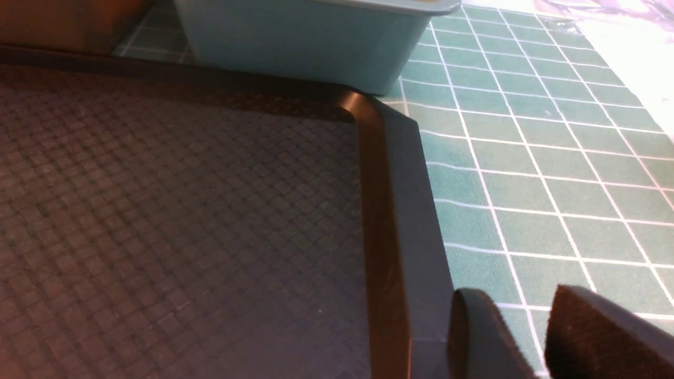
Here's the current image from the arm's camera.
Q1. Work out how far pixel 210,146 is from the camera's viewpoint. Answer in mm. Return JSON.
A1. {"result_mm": 315}

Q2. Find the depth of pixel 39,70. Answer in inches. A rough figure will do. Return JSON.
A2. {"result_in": 14}

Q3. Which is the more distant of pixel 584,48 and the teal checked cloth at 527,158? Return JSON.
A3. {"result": "pixel 584,48"}

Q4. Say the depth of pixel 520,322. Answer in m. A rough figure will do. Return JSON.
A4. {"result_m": 0.26}

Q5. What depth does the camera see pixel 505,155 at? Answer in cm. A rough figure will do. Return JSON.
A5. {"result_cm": 37}

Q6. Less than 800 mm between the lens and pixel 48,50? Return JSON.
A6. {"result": true}

